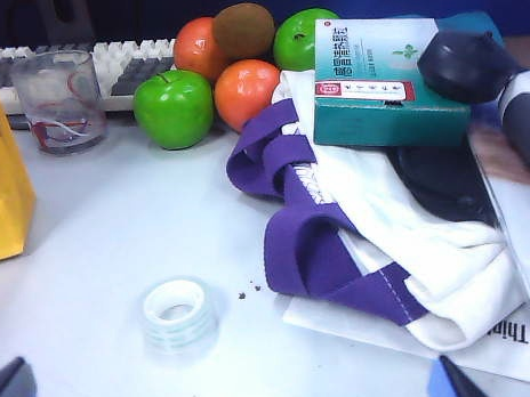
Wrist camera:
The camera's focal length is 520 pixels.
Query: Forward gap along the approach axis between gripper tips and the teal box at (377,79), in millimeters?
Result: 301 millimeters
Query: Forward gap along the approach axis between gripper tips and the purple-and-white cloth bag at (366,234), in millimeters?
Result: 179 millimeters
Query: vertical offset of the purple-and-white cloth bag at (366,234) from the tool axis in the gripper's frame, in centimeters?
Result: down: 11.6 centimeters
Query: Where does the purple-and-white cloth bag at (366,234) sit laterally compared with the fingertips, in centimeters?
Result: right: 5.6 centimeters
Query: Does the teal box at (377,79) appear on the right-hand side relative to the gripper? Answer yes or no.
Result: yes
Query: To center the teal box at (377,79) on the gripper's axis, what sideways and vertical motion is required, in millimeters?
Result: right: 75 millimeters / down: 67 millimeters
